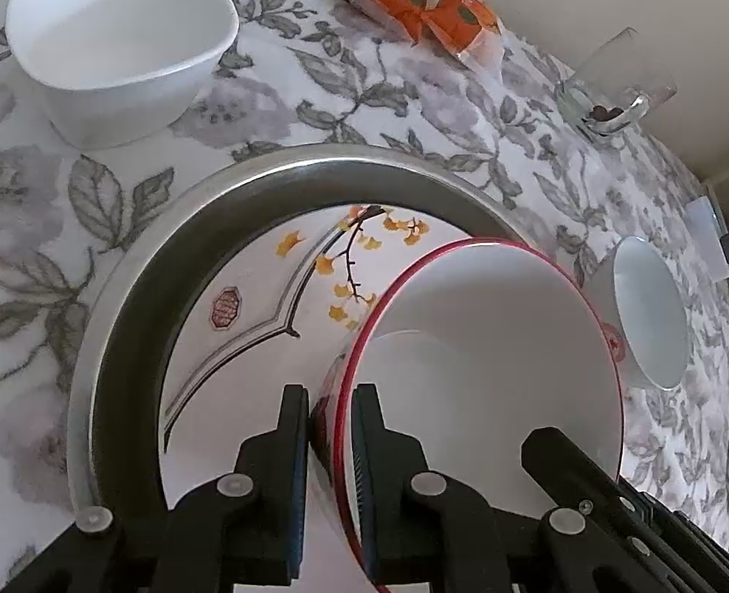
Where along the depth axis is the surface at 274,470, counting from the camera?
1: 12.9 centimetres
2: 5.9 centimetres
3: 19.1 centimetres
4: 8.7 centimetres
4
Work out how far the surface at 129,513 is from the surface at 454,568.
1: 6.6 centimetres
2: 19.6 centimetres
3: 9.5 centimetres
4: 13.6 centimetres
3
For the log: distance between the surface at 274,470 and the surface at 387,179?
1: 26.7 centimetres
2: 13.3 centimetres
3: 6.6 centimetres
2
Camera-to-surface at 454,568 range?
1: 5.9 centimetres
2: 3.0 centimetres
1
